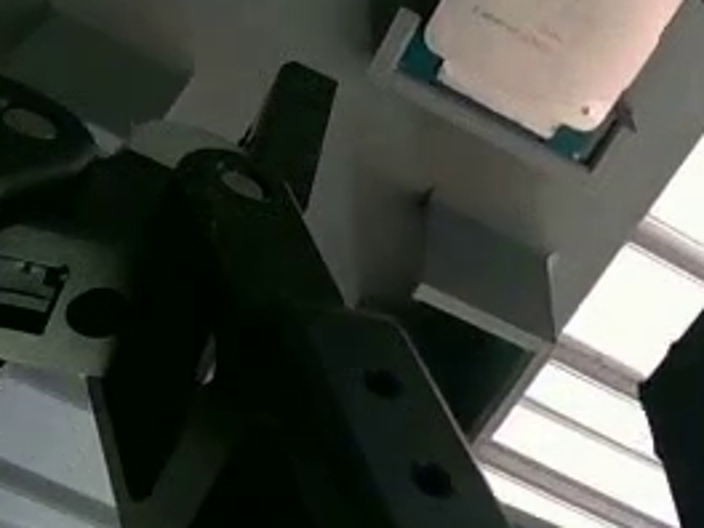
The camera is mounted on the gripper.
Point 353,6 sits 231 mm from the camera.
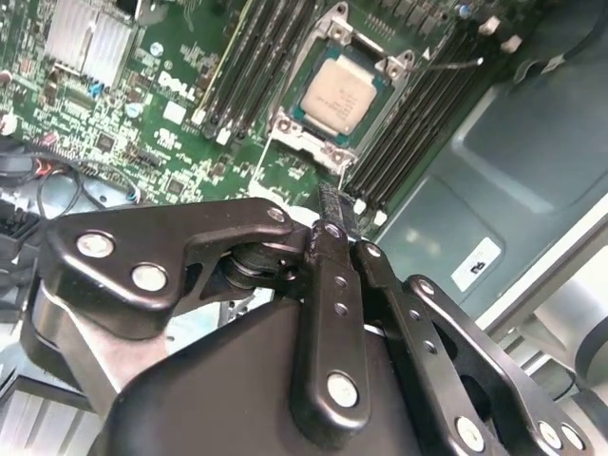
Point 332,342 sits 70 mm from the camera.
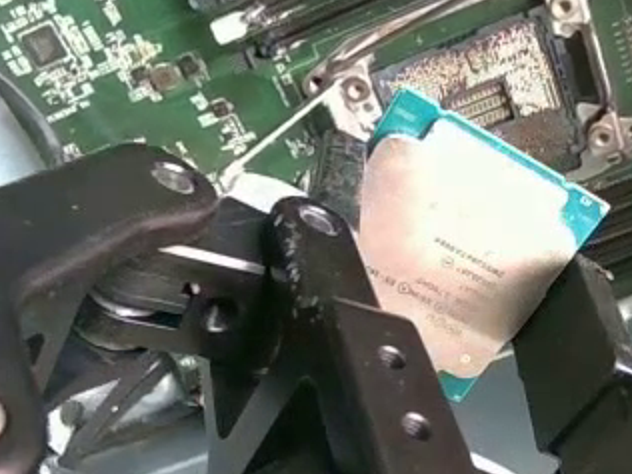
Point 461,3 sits 248 mm from the camera.
